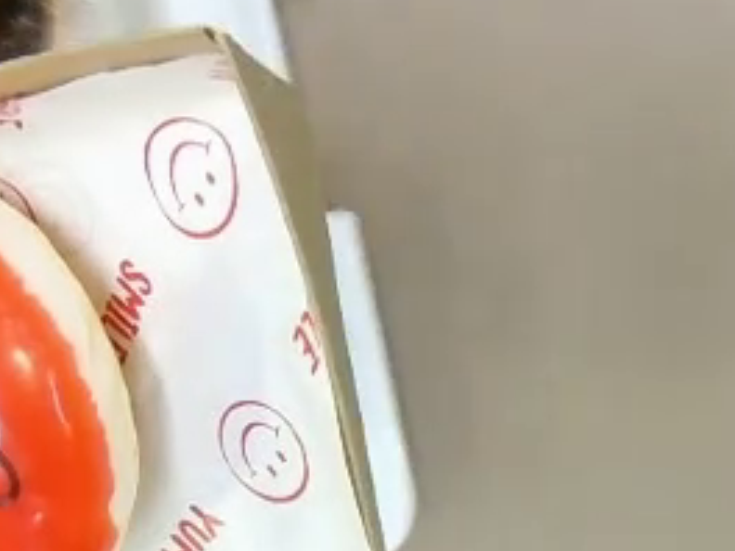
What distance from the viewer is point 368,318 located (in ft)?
1.47

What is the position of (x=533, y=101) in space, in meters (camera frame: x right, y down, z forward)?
(0.072, -0.077, 0.432)

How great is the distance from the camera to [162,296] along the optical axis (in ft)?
0.52

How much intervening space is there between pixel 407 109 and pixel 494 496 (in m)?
0.20

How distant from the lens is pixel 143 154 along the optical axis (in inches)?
6.07

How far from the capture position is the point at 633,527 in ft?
1.60

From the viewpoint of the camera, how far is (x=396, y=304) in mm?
470

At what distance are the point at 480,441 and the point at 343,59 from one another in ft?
0.64

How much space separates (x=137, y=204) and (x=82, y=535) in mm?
52

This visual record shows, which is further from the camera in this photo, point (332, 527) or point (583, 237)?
point (583, 237)

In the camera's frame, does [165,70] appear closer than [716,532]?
Yes

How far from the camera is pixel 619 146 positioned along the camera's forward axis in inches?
17.06

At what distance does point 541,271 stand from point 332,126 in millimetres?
114

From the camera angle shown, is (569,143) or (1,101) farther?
(569,143)

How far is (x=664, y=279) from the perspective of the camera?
449 mm

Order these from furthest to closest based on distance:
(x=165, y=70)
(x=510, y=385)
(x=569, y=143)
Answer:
(x=510, y=385) → (x=569, y=143) → (x=165, y=70)

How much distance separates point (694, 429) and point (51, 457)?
392mm

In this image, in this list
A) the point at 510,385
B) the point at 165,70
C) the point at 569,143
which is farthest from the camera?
the point at 510,385

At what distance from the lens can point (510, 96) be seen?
433 millimetres

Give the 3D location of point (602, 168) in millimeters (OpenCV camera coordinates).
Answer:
(103, -49, 437)

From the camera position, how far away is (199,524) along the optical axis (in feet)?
0.56

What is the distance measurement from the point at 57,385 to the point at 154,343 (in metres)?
0.03

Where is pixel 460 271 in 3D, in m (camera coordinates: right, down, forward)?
(0.043, -0.002, 0.461)
